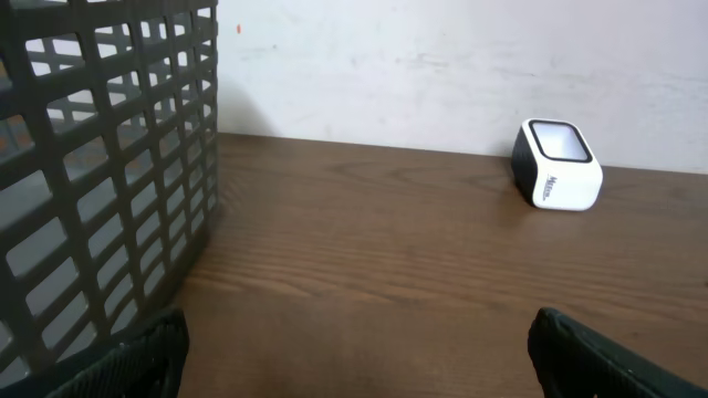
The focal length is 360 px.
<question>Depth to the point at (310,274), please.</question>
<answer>About 34.7 cm.</answer>
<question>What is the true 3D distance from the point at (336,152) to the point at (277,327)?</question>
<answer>About 35.5 cm.</answer>
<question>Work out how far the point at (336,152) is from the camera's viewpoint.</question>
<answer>About 59.5 cm.</answer>
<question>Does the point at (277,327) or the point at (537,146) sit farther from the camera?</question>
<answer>The point at (537,146).</answer>
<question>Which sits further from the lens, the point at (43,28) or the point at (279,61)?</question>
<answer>The point at (279,61).</answer>
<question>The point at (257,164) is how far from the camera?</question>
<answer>About 53.9 cm.</answer>
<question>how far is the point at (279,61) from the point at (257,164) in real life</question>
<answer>About 16.8 cm.</answer>
